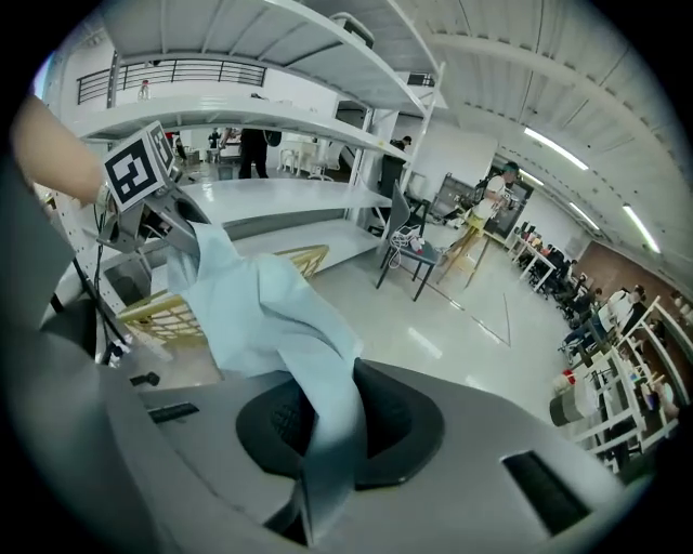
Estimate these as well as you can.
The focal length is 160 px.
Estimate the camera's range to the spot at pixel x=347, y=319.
1058 millimetres
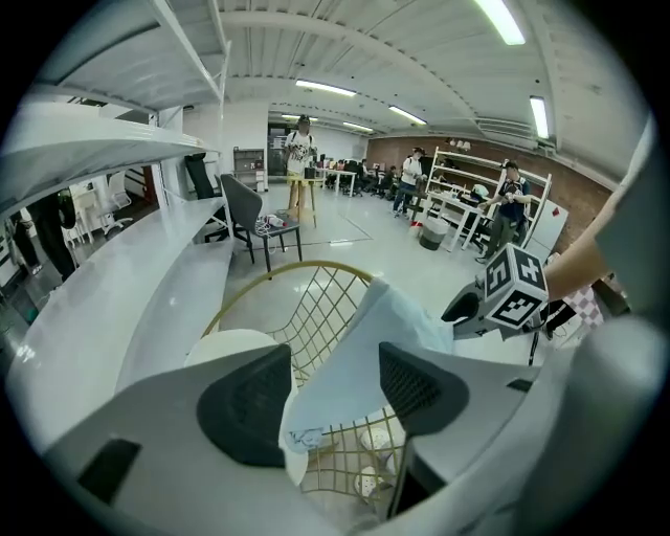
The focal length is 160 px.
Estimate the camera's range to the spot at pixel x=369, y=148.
5865 millimetres
